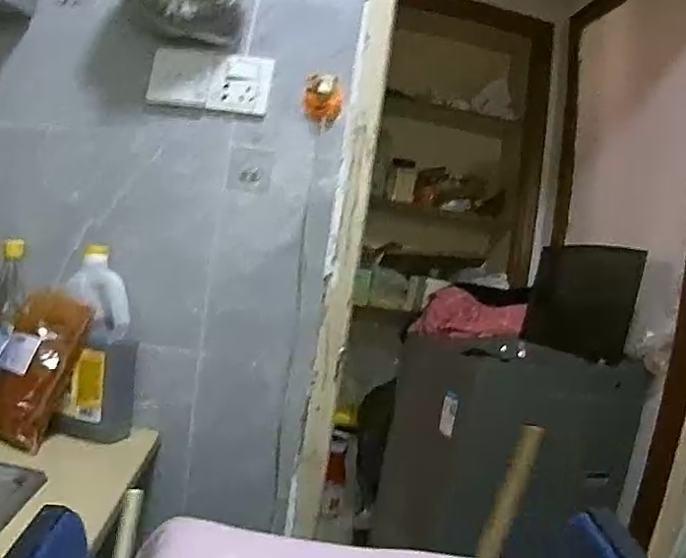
### Depth reading at pixel <578, 21>? Measure in metres.
2.02 m.

### What's the 3D distance pixel <578, 21> to pixel <448, 474>? Measure in metres.
Around 1.72 m.

### Is pixel <668, 21> or is pixel <366, 273> the farther one from the camera?
I think pixel <366, 273>.

### camera to pixel <19, 125> longer than camera to pixel <579, 36>? True or false?
False.

### Which is more close to camera, pixel <455, 98> or pixel <448, 474>?
Pixel <448, 474> is closer to the camera.

### How far is pixel <455, 98> away from pixel <366, 273>? Measure in metres.
Just about 0.78 m.

### how far is pixel <668, 21> from pixel <579, 36> in real life
Measure in metres.
Roughly 0.62 m.

